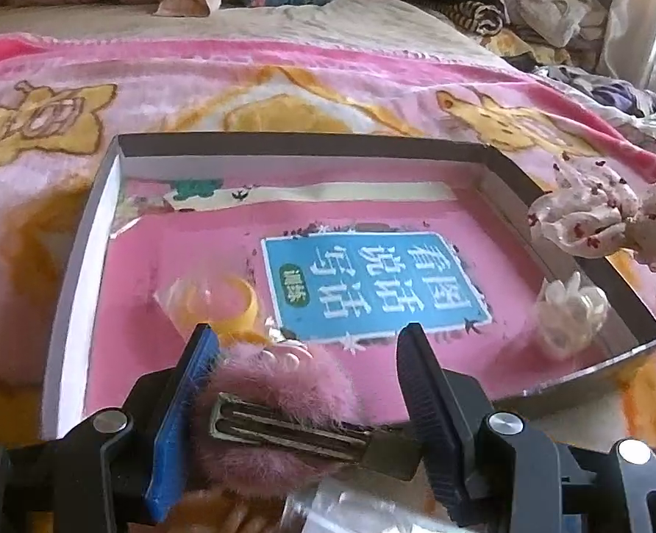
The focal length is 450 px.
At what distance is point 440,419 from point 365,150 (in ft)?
0.938

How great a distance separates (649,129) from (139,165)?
143.9 cm

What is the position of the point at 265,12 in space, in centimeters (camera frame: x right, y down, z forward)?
(-14.4, -59.5, 94.0)

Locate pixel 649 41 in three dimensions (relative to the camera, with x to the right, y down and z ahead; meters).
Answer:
(1.304, -0.852, 1.304)

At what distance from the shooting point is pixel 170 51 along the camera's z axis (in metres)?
0.538

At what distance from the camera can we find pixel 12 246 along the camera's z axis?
9.07 inches

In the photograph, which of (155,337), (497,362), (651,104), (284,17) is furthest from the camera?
(651,104)

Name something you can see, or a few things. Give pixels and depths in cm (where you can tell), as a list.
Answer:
- yellow ring (226, 300)
- white clip (571, 311): 21.4 cm
- box (71, 274): 18.6 cm

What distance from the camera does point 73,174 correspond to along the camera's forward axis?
301mm

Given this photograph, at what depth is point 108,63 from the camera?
46.4cm

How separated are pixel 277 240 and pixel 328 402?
0.197m

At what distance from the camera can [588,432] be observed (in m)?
0.200

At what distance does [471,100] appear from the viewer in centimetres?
57.0

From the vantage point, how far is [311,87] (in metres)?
0.505

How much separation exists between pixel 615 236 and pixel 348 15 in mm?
1105

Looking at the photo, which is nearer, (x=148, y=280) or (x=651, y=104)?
(x=148, y=280)

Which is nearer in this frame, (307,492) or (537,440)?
(537,440)

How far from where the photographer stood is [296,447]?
8.7 centimetres
